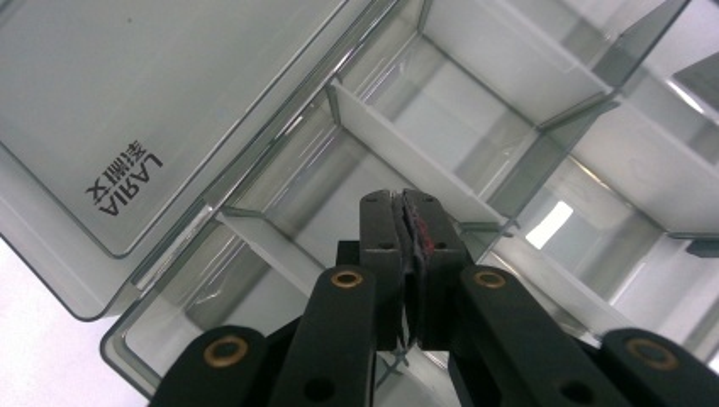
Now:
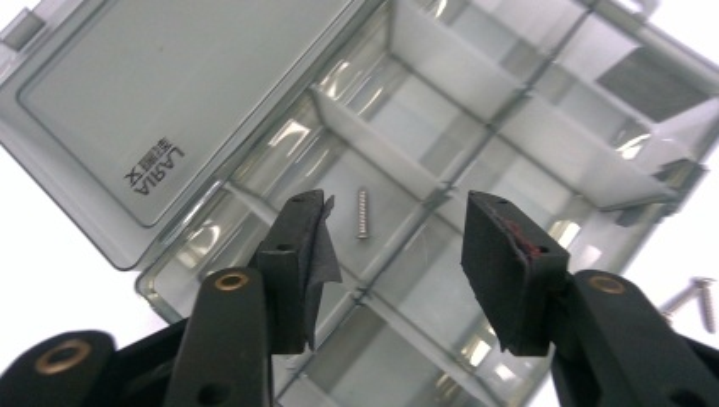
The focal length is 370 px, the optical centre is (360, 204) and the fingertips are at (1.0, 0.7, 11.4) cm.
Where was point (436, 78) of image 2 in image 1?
[477, 66]
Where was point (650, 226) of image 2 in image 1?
out of view
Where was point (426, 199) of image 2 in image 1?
[463, 218]
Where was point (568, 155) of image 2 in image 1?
[647, 170]
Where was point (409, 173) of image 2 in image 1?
[442, 186]
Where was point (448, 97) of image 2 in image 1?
[491, 90]
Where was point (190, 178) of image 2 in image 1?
[173, 194]
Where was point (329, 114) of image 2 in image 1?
[347, 111]
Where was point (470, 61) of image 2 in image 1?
[540, 51]
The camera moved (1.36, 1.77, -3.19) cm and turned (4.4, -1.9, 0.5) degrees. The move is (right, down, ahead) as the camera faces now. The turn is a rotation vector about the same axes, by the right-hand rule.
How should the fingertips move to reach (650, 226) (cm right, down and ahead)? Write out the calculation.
Same point in image 1: out of view, so can't triangulate
Estimated depth ≈ 13.1 cm
Right of the camera = (x − centre x) × depth / focal length = (650 − 360) × 13.1 / 370 = 10.3 cm
Down from the camera = (y − centre y) × depth / focal length = (226 − 204) × 13.1 / 370 = 0.8 cm
Offset = (right, down, depth) − fingertips = (10.3, 0.8, 13.1) − (1.0, 0.7, 11.4) = (9.3, 0.1, 1.7) cm
Is that point where the fingertips would close? no
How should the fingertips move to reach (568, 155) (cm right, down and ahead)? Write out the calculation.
Same point in image 1: (647, 170)
Lens distortion: small
With the camera's turn undone = (647, 170) rotated by (-4.4, 1.9, -0.5) degrees = (666, 195)
Disparity in x = 666 − 568 = 98 px
Pixels from centre = 666 − 360 = 306 px
Depth = (focal length × move right − pixels from centre × move ahead) / disparity = (370 × 1.36 − 306 × (-3.19)) / 98 = (503.2 − (-976.14)) / 98 = 1479.34 / 98 = 15.1 cm
Right of the camera = (x − centre x) × depth / focal length = (568 − 360) × 15.1 / 370 = 8.5 cm
Down from the camera = (y − centre y) × depth / focal length = (155 − 204) × 15.1 / 370 = -2.0 cm
Offset = (right, down, depth) − fingertips = (8.5, -2.0, 15.1) − (1.0, 0.7, 11.4) = (7.5, -2.7, 3.7) cm
Is that point where the fingertips would close? no
